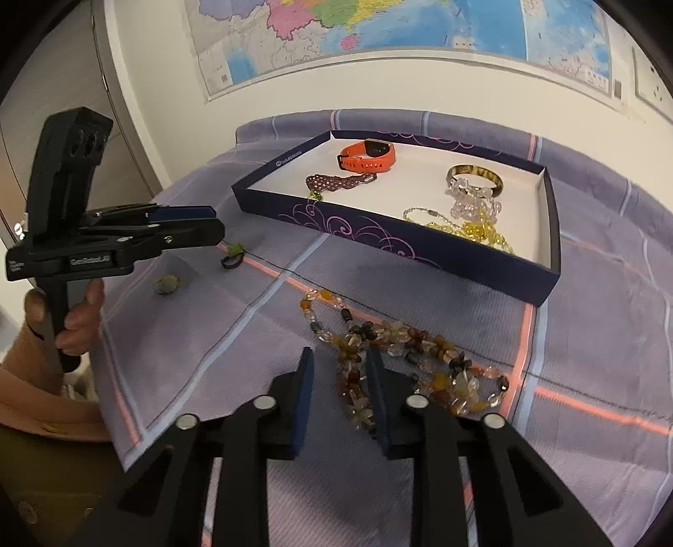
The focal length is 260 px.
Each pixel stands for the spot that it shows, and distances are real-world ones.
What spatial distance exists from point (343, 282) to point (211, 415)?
0.118 meters

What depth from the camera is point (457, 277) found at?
15.6cm

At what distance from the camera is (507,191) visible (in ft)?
0.691

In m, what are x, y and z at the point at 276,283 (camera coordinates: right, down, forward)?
(-0.044, -0.006, 0.180)

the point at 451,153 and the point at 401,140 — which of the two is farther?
the point at 401,140

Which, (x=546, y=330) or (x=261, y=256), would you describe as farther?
(x=261, y=256)

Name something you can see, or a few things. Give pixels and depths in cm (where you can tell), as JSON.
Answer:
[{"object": "tray", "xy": [421, 248], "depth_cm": 15.9}, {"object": "amber stone necklace", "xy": [405, 354]}, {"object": "watch", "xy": [368, 156]}, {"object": "cloth", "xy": [589, 358]}, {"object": "dark-banded ring", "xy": [234, 257]}]

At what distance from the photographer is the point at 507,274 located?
129 millimetres

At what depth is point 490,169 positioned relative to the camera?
0.755ft

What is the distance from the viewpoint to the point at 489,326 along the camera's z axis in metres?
0.129

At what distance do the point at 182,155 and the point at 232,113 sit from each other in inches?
19.59

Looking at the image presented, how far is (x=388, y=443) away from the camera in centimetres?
6.3

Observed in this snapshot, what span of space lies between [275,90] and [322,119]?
159 mm

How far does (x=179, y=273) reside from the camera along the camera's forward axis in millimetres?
210

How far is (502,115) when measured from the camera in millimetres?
246

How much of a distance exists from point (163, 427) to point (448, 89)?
490mm

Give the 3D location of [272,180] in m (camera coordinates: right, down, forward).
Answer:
(-0.077, -0.130, 0.276)

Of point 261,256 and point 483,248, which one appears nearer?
point 483,248
